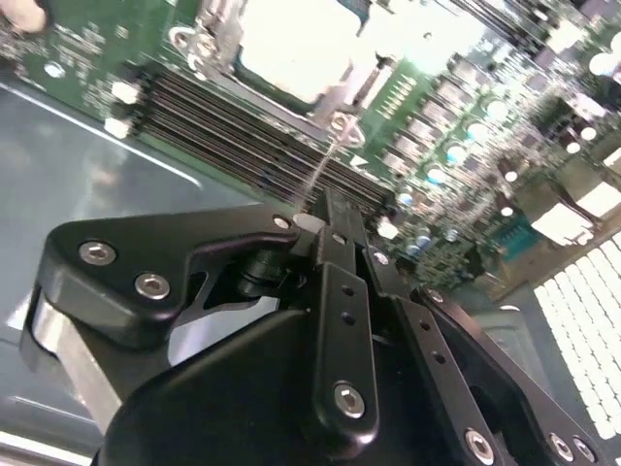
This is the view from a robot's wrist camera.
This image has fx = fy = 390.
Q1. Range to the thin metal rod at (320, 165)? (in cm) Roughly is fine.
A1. 21

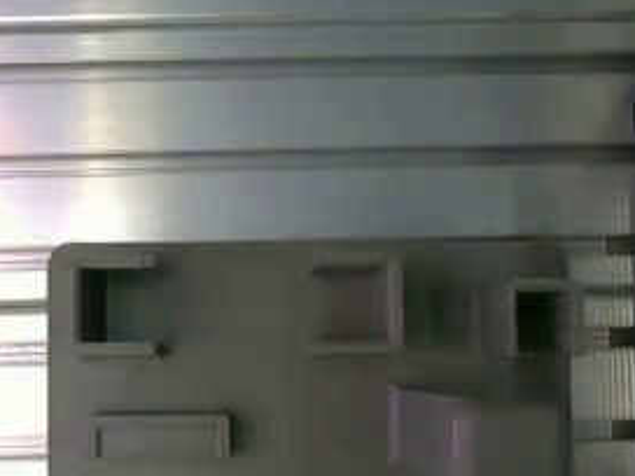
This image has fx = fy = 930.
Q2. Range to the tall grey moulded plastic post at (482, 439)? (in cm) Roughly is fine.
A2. 24

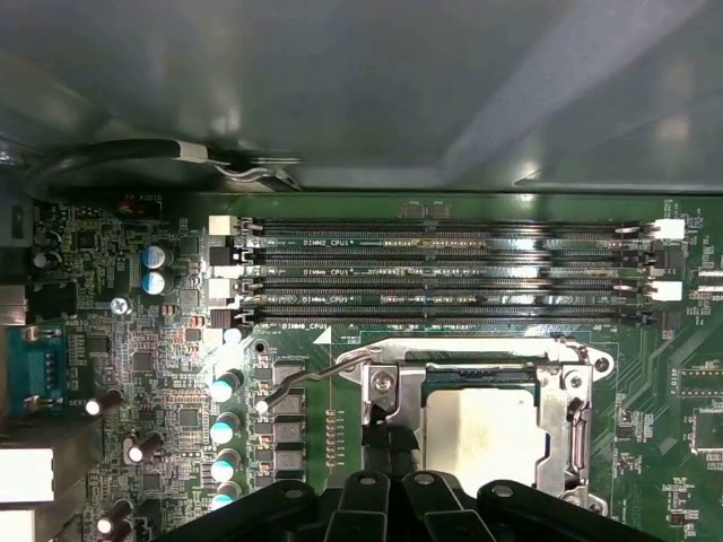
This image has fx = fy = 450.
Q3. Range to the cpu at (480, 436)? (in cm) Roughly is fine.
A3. 16

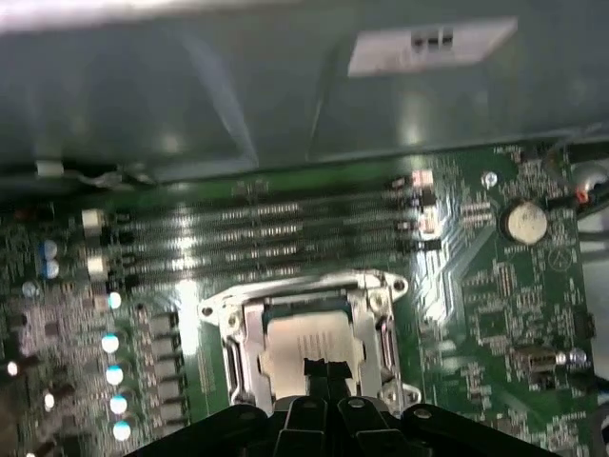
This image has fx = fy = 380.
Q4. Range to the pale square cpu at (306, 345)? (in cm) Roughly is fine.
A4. 18

